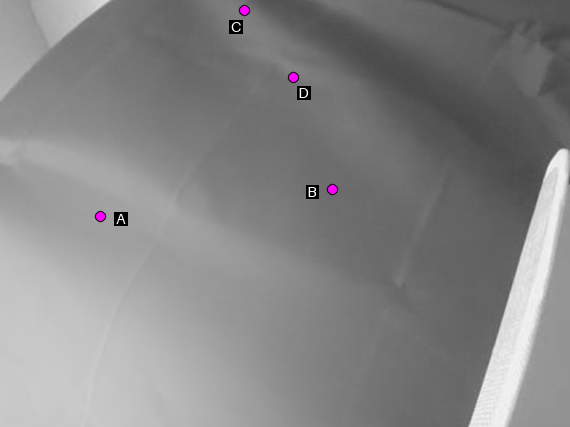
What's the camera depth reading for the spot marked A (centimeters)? 73.6cm
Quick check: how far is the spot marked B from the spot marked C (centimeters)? 51.1cm
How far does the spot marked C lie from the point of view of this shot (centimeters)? 84.2cm
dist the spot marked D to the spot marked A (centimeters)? 42.6cm
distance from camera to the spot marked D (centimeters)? 78.4cm
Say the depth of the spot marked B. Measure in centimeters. 68.7cm
